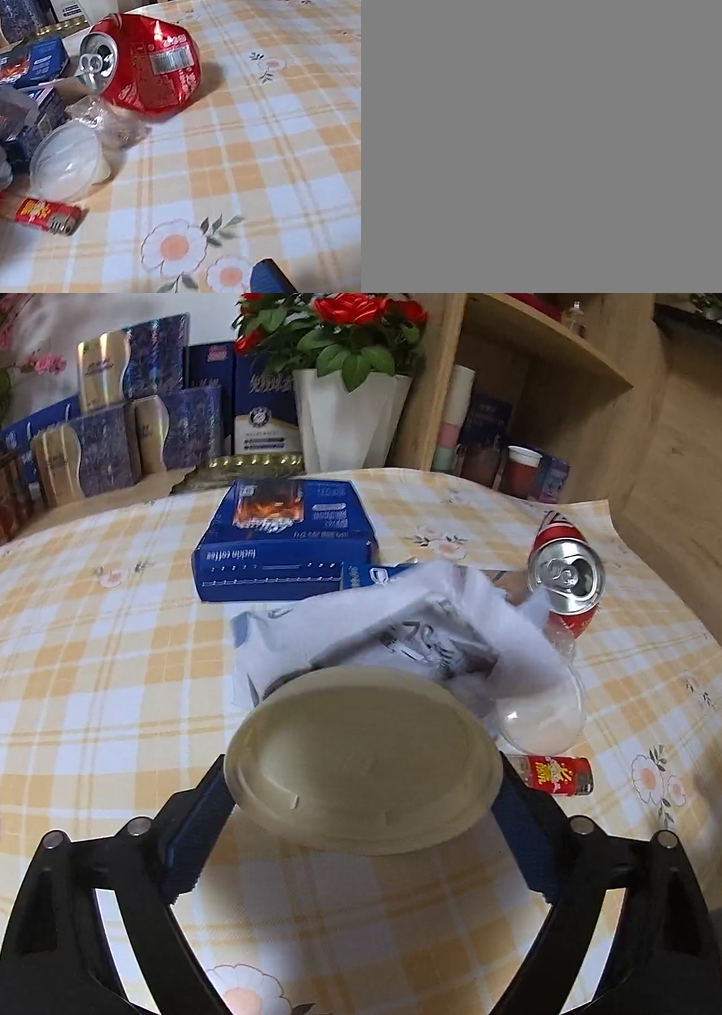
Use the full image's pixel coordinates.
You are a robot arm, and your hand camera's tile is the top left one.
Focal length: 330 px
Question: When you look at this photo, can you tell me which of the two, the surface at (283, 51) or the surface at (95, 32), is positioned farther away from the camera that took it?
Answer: the surface at (283, 51)

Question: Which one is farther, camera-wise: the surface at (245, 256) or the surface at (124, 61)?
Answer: the surface at (124, 61)

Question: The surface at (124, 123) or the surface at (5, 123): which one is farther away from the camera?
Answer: the surface at (124, 123)

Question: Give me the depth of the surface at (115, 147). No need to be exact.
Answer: 26 centimetres

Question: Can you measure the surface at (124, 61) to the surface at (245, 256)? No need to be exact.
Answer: 16 centimetres

